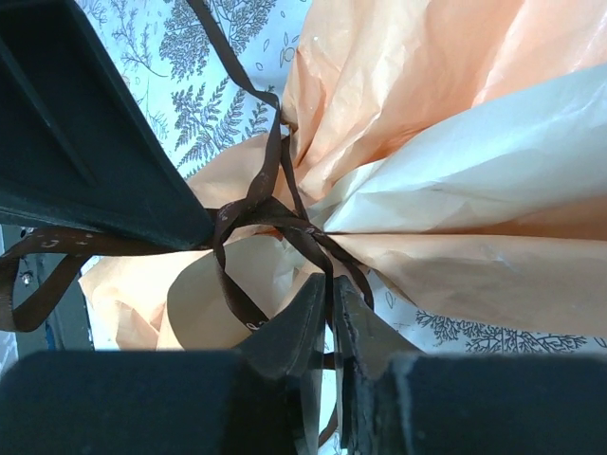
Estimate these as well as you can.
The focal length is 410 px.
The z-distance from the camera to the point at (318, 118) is 16.3cm.
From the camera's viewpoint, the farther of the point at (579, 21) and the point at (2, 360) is the point at (2, 360).
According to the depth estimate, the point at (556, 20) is 12.0cm from the camera.
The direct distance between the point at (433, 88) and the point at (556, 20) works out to 4.0cm.
